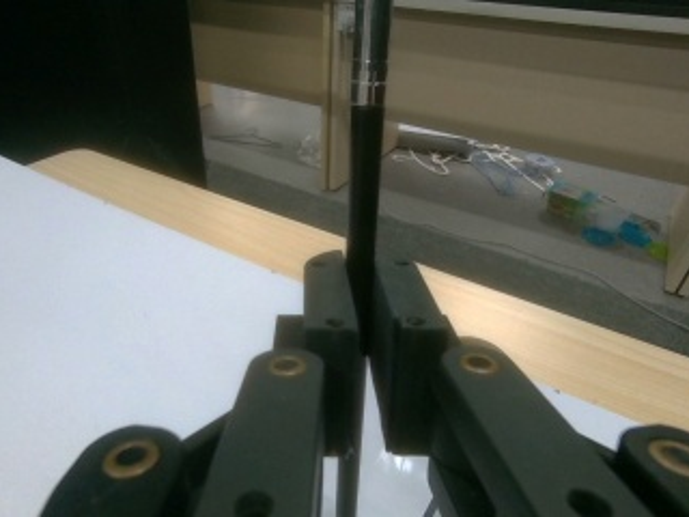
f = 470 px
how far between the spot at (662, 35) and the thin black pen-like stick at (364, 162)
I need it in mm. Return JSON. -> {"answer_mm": 1329}
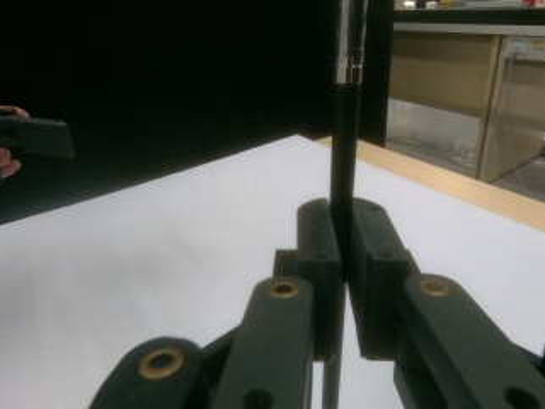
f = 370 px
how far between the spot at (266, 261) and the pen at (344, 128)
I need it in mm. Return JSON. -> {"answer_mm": 282}
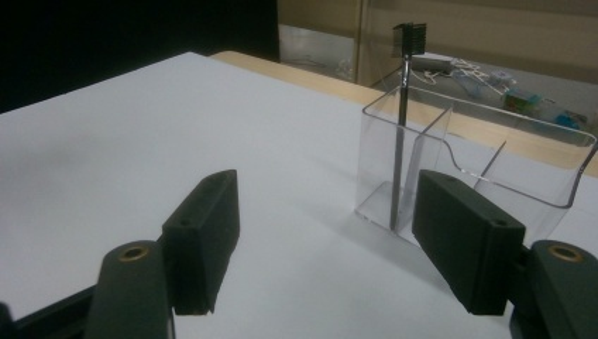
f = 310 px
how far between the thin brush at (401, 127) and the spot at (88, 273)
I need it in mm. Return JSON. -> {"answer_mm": 254}
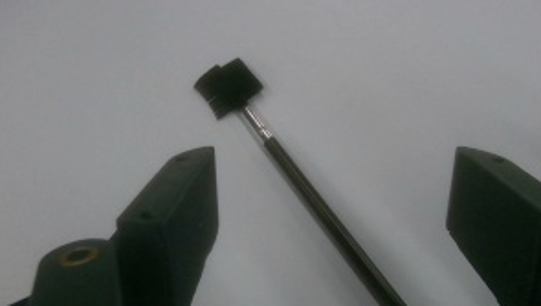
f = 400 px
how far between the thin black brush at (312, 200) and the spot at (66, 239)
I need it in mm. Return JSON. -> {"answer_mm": 91}
